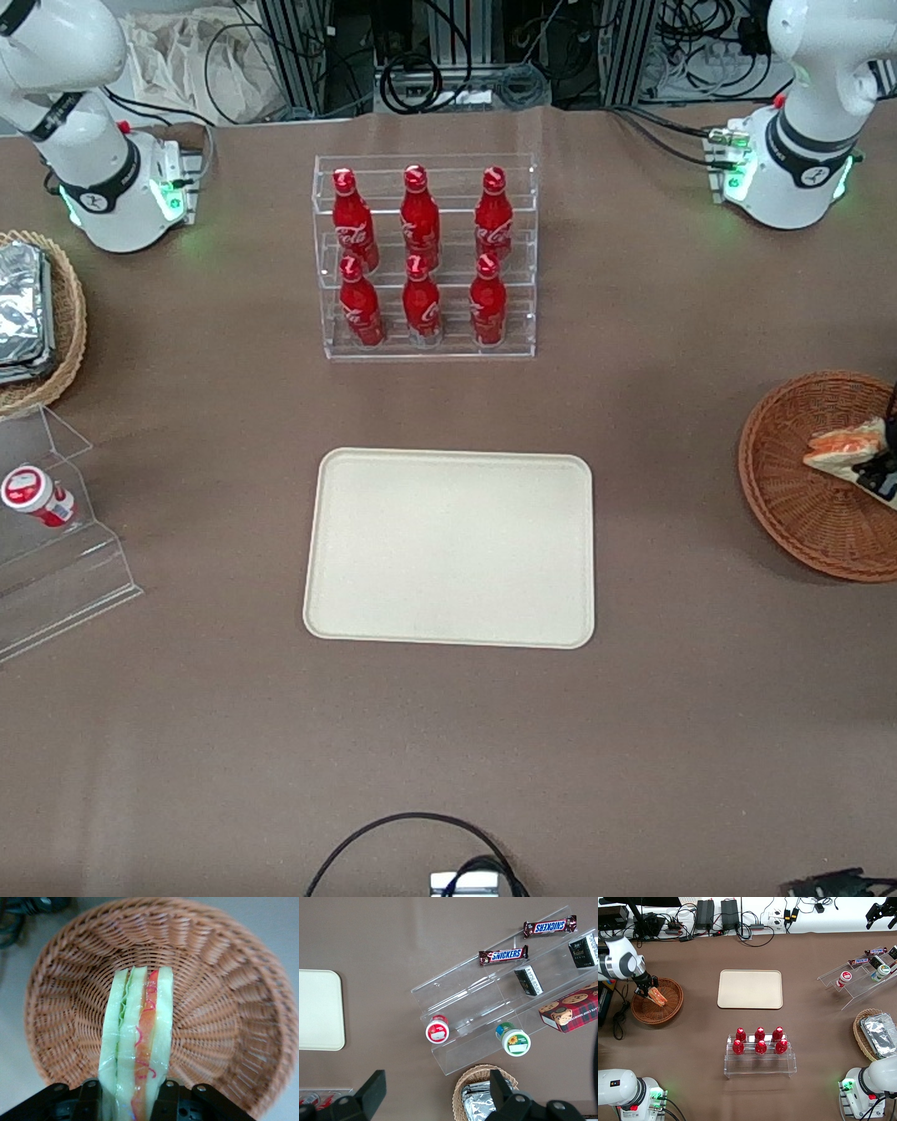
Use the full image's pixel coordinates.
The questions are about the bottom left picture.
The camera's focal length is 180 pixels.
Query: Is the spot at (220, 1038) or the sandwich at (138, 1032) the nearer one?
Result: sandwich at (138, 1032)
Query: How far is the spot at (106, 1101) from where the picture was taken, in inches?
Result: 4.6
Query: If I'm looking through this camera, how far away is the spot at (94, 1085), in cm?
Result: 11.5
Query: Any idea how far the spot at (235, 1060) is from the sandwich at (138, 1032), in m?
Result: 0.154
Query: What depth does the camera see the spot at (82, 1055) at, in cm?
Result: 26.4
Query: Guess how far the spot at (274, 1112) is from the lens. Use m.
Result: 0.255
